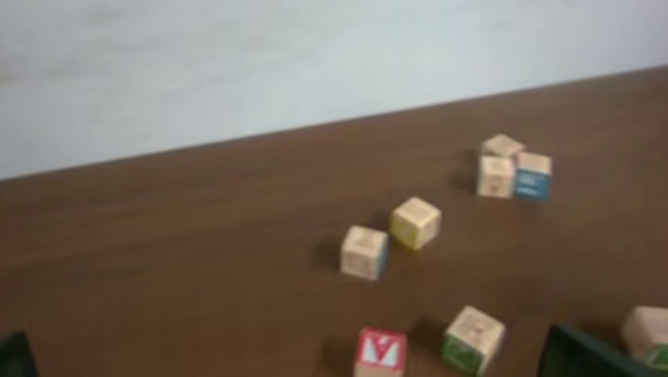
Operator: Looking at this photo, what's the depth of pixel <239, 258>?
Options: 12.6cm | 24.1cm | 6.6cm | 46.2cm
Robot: 46.2cm
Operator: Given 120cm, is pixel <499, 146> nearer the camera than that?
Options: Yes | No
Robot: Yes
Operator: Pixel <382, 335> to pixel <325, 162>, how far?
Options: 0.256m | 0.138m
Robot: 0.256m
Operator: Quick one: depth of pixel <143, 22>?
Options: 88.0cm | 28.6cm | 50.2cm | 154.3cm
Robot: 50.2cm
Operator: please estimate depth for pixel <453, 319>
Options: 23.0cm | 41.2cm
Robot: 41.2cm
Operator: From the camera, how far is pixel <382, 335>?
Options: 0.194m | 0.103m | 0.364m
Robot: 0.364m
